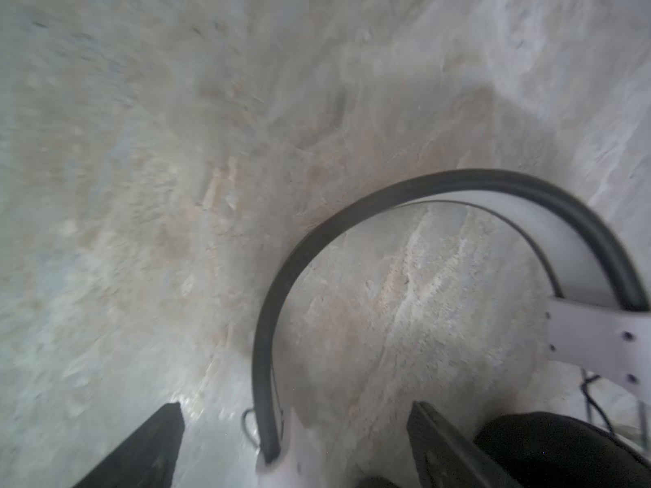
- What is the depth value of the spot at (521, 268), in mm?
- The camera is 164 mm from the spot at (521, 268).
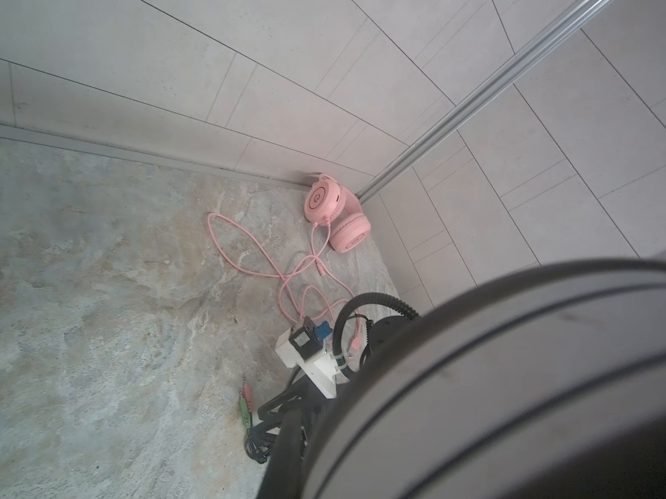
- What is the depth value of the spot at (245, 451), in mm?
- The camera is 338 mm from the spot at (245, 451).
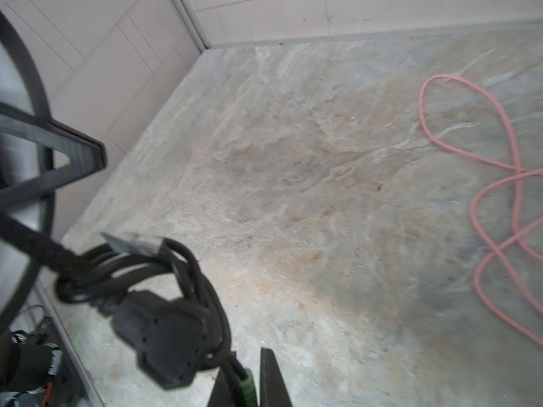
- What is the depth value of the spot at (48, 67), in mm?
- The camera is 510 mm from the spot at (48, 67).
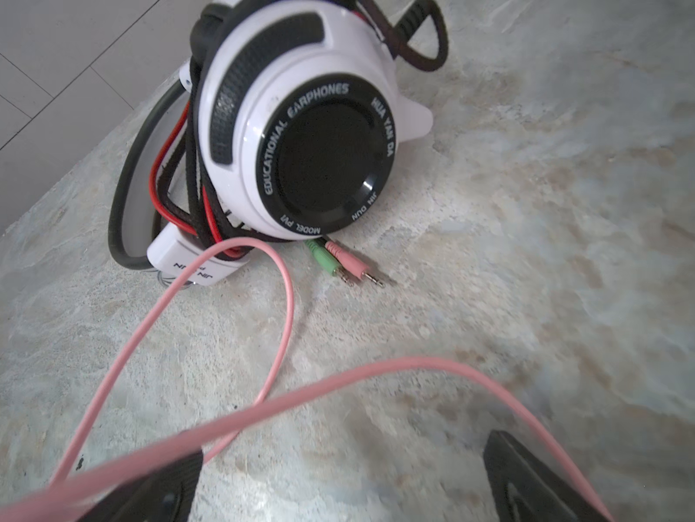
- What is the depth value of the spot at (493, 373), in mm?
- The camera is 127 mm from the spot at (493, 373).
